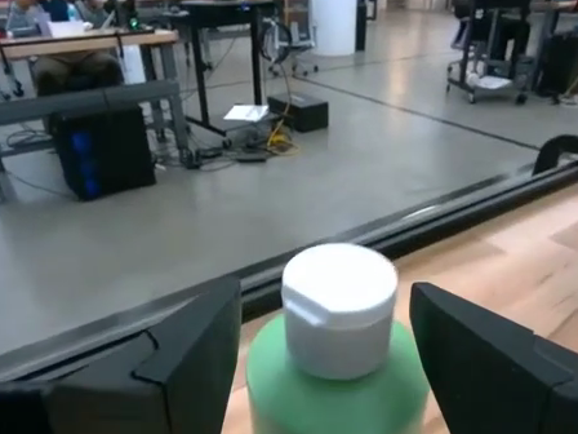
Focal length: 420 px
Operator: Does the bottle at (338, 389) sit beyond the 0.07 m mark from the camera? (Y/N)
Robot: Y
Operator: between pixel (205, 119) and pixel (323, 173) which is further from camera
Robot: pixel (205, 119)
Operator: What depth does the camera see pixel (225, 384) at? (Unit: m)
Robot: 0.09
Operator: For pixel (481, 91) and pixel (447, 364), how much farther from the camera is the first? (Unit: m)
Robot: 3.80
Operator: How far does the camera sit from pixel (119, 87)? (Unit: m)
Robot: 2.46
Operator: What is the depth value of pixel (360, 159)? (Unit: m)
Robot: 2.83
Operator: need distance pixel (481, 91) to pixel (323, 173)
(Unit: m)
Robot: 2.18
